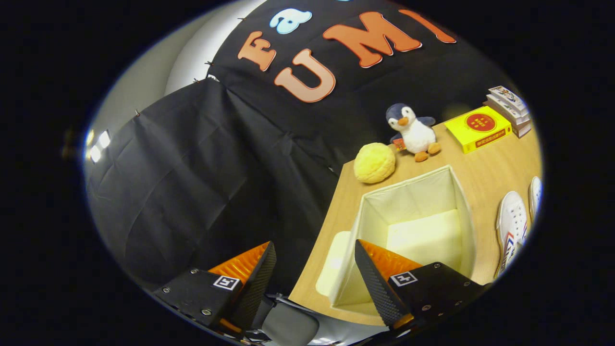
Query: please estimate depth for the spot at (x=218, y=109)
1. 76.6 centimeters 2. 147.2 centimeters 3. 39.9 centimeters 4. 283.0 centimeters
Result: 1
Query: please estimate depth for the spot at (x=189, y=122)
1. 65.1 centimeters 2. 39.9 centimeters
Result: 1
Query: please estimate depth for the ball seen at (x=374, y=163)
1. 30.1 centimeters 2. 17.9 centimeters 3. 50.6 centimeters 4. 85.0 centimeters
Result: 3
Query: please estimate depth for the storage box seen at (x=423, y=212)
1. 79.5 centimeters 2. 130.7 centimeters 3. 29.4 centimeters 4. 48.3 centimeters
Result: 3
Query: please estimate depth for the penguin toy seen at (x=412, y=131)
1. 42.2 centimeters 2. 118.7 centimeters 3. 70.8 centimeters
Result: 1
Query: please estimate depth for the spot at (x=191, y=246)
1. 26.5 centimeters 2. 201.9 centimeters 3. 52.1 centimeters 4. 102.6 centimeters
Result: 3
